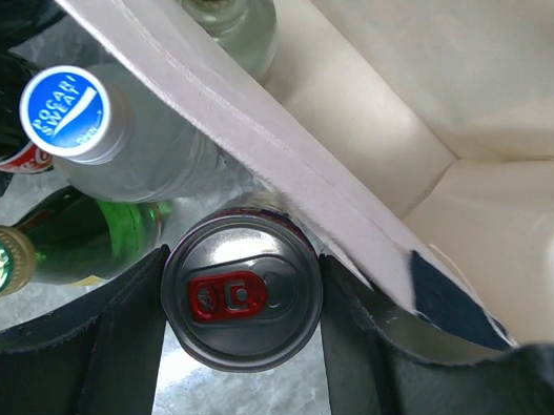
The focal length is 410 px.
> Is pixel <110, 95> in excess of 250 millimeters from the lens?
Nope.
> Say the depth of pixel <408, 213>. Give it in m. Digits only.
0.338
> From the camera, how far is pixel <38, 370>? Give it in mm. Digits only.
59
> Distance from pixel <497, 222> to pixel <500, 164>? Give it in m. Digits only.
0.094
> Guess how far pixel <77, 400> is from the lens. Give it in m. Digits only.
0.071
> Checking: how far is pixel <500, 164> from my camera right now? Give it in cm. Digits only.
28.4
